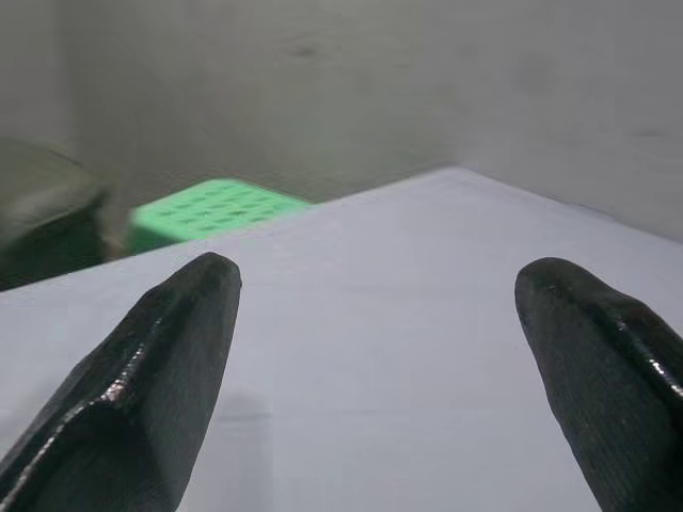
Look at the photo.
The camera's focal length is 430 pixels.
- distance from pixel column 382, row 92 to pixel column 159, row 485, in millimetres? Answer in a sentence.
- As the crow flies, pixel column 382, row 92 to pixel column 159, row 485 is 779 millimetres.
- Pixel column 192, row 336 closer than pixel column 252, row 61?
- yes
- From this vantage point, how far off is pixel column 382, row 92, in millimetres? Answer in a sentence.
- Looking through the camera, pixel column 382, row 92 is about 771 millimetres away.
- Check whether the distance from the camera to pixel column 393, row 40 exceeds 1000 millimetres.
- no
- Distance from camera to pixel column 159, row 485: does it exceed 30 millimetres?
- yes
